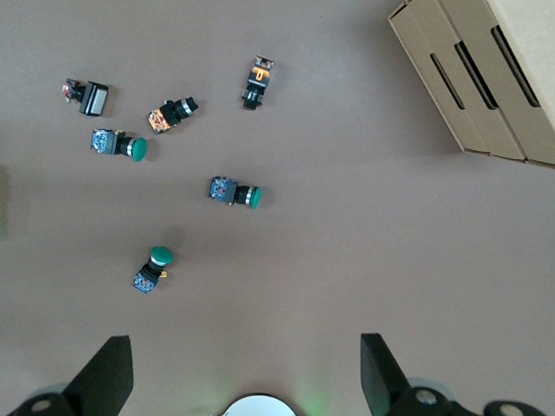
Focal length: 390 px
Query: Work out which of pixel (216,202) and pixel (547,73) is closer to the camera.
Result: pixel (547,73)
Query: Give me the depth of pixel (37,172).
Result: 0.640 m
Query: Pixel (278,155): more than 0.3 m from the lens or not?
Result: yep
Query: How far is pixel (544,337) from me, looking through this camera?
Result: 0.704 m
